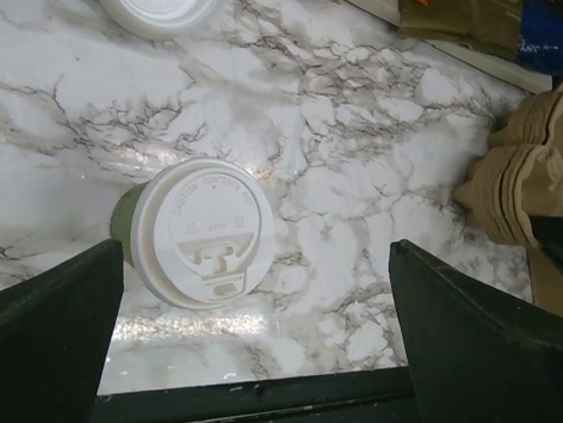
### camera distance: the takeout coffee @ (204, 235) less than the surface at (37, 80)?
yes

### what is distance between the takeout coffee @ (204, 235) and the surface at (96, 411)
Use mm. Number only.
184

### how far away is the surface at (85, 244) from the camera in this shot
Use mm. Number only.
338

